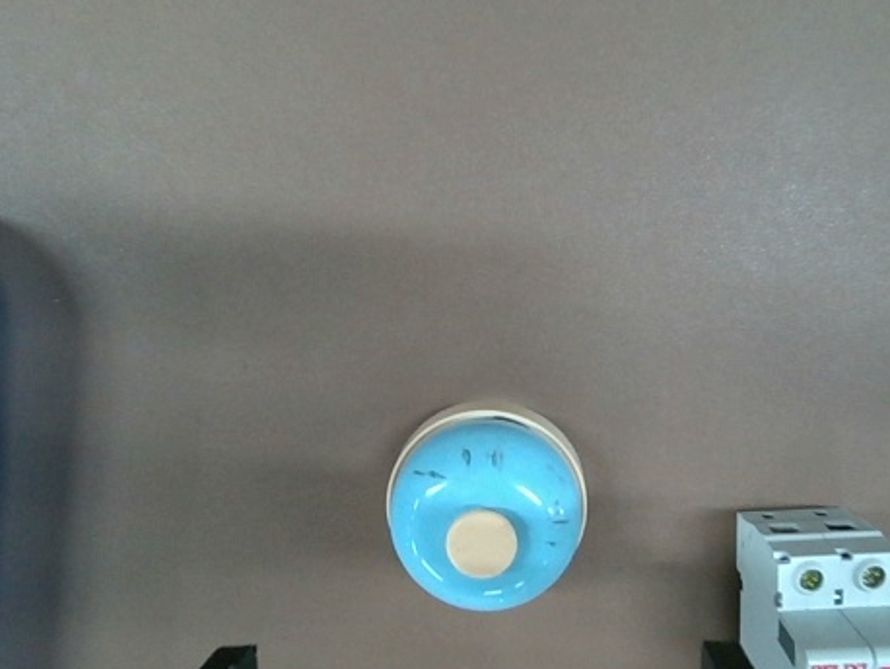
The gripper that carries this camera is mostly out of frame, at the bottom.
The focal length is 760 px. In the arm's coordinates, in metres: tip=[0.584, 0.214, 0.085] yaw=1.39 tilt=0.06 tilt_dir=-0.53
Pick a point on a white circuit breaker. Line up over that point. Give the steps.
White circuit breaker: pixel (846, 666)
Spot straight below the gripper: (492, 565)
Offset right in the picture ≈ 0.092 m
Offset up in the picture ≈ -0.020 m
Picture right, in the arm's axes = (cos(yaw), sin(yaw)) = (cos(1.39), sin(1.39)) = (0.180, 0.984)
Picture up, in the arm's axes = (-sin(yaw), cos(yaw)) = (-0.984, 0.180)
Move = offset right × picture right + offset up × picture up = 0.092 × (0.180, 0.984) + (-0.020) × (-0.984, 0.180) = (0.036, 0.087) m
Goal = tip + move = (0.584, 0.214) + (0.036, 0.087) = (0.620, 0.301) m
Length of the move = √(0.036² + 0.087²) = 0.094 m
Lined up before the move (within 0.02 m)? 0.094 ≥ 0.02, so no
